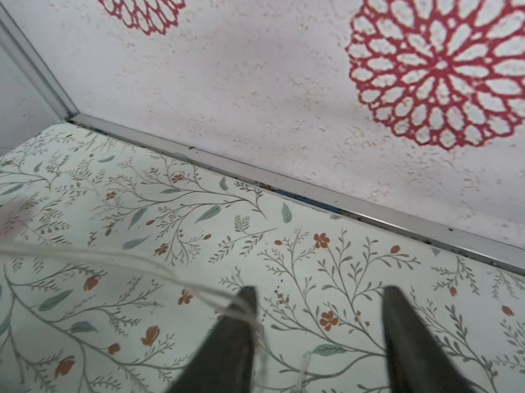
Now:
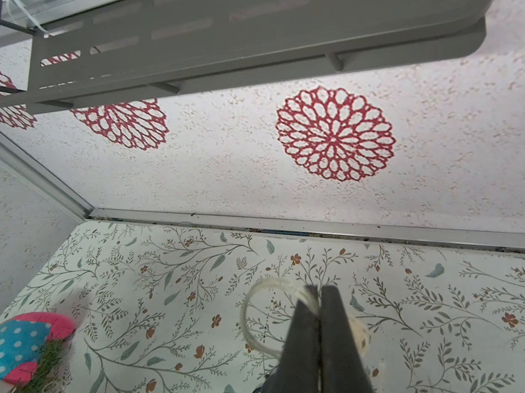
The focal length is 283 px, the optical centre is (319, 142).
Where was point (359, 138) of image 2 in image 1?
[492, 69]
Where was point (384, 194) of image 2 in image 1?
[480, 182]
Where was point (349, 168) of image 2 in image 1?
[443, 125]
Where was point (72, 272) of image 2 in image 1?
[24, 175]
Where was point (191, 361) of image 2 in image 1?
[134, 346]
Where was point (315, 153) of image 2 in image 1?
[397, 86]
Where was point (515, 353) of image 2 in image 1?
out of view
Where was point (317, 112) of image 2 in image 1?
[438, 0]
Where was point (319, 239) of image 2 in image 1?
[359, 222]
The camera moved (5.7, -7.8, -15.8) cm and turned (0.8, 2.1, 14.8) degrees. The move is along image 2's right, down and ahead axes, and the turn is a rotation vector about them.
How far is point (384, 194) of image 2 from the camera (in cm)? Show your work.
Match in image 1: (480, 182)
Lens distortion: small
With the camera's turn undone = (480, 182) rotated by (-0.8, -2.1, -14.8) degrees = (472, 145)
Parallax in x = 472 − 384 = 88 px
Pixels from centre = 472 − 319 = 153 px
Depth = (focal length × move right − pixels from centre × move ahead) / parallax = (283 × 5.7 − 153 × (-15.8)) / 88 = (1613.1 − (-2417.4)) / 88 = 4030.5 / 88 = 45.8 cm
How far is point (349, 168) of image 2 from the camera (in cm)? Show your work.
Match in image 1: (443, 125)
Lens distortion: small
With the camera's turn undone = (443, 125) rotated by (-0.8, -2.1, -14.8) degrees = (423, 100)
Parallax in x = 423 − 349 = 74 px
Pixels from centre = 423 − 319 = 104 px
Depth = (focal length × move right − pixels from centre × move ahead) / parallax = (283 × 5.7 − 104 × (-15.8)) / 74 = (1613.1 − (-1643.2)) / 74 = 3256.3 / 74 = 44.0 cm
